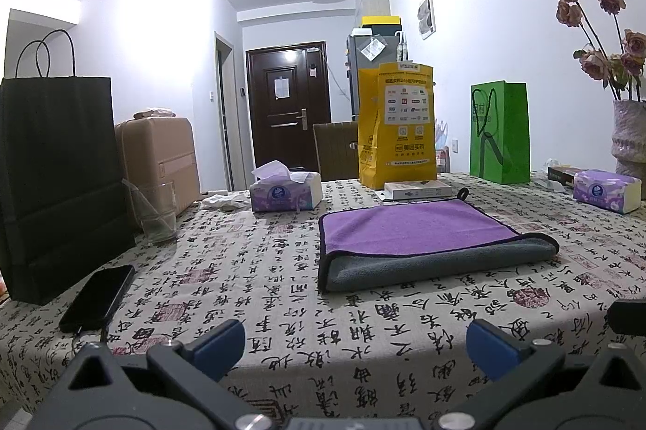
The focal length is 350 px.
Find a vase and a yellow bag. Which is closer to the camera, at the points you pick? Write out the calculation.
Vase: pixel (631, 141), depth ≈ 61.0 cm
Yellow bag: pixel (396, 122), depth ≈ 78.3 cm
Compare the depths: 61.0 < 78.3
Closer to the camera: vase
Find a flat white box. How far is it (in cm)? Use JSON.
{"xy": [417, 191], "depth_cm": 72.8}
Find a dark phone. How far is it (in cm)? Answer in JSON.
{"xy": [98, 297], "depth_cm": 34.6}
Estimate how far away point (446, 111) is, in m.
2.291
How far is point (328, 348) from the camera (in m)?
0.273
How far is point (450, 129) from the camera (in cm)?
226.1
